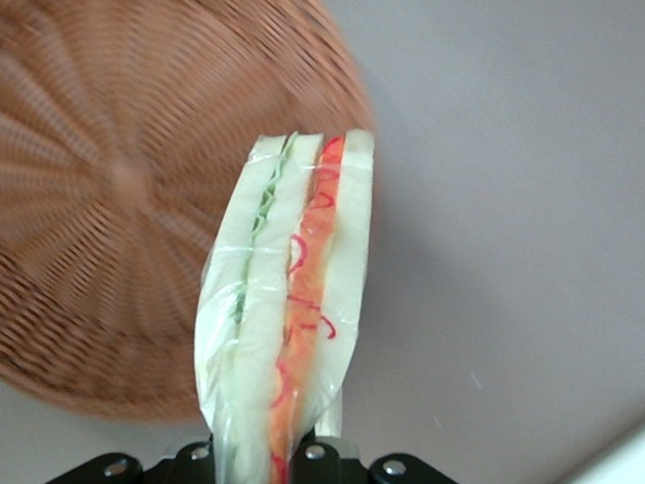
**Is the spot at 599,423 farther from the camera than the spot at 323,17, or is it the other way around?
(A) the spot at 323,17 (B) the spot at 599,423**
B

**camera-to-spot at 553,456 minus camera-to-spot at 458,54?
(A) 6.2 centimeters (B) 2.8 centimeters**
A

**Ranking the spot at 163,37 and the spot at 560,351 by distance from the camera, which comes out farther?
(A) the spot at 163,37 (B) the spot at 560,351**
B

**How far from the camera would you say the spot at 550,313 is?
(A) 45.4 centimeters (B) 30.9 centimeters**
B

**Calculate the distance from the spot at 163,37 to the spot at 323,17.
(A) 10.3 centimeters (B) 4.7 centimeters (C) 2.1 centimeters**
A

